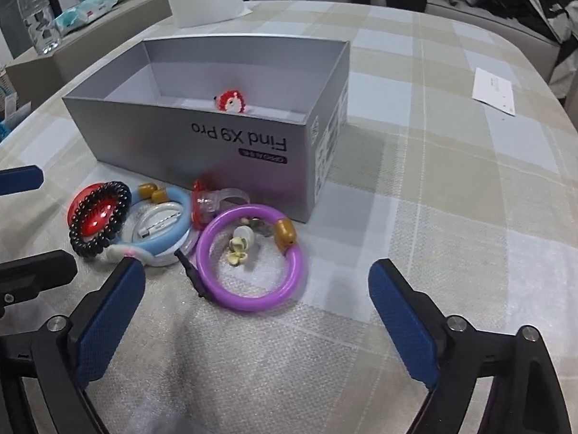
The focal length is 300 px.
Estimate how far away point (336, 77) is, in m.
0.148
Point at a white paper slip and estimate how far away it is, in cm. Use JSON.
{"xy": [493, 91], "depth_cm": 22.4}
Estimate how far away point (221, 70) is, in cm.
22.3
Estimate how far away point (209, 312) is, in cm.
12.7
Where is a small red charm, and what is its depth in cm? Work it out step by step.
Pixel: (230, 101)
Endpoints: (215, 101), (245, 101)
Size in pixels = 245 - 215 = 30 px
True size ≈ 2.3 cm
Distance from the camera = focal length * true size / size in pixels = 300 * 2.3 / 30 = 23.0 cm
